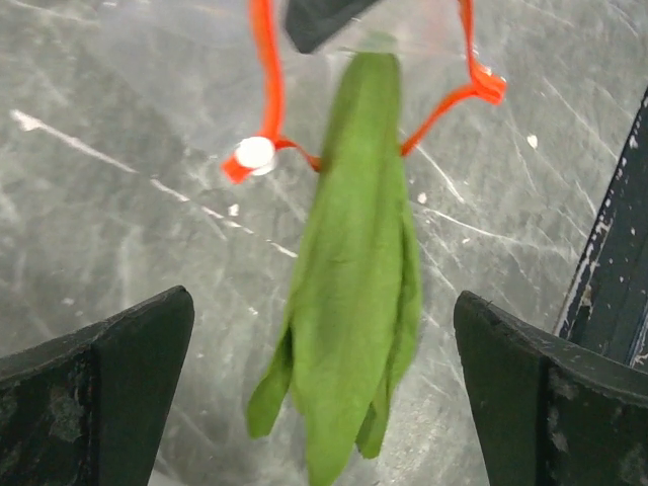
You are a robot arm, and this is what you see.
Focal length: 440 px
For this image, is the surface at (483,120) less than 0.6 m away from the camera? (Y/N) Y
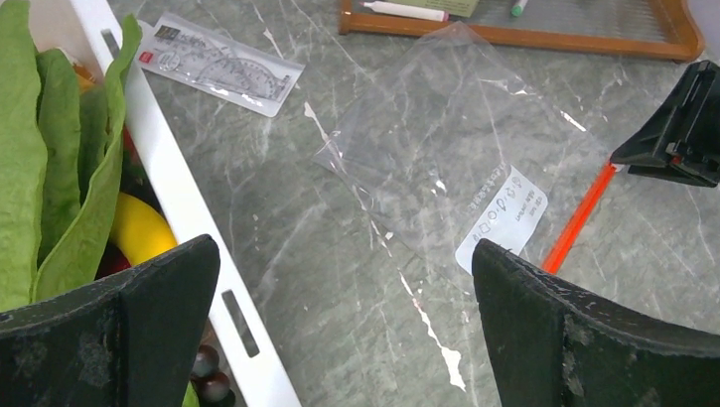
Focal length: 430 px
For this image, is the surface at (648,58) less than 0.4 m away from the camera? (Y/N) N
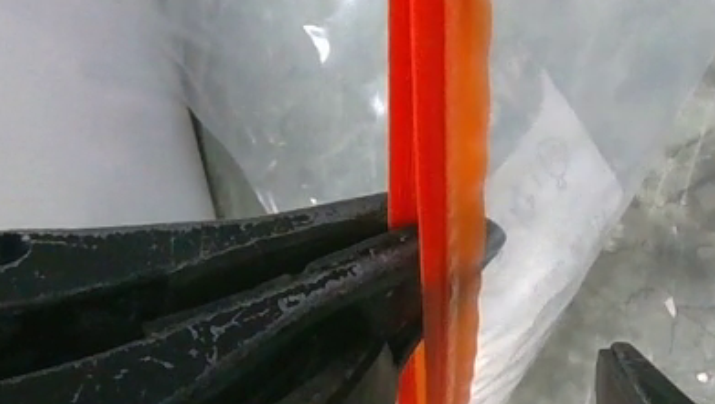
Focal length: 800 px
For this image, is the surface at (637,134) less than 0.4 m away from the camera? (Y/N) Y
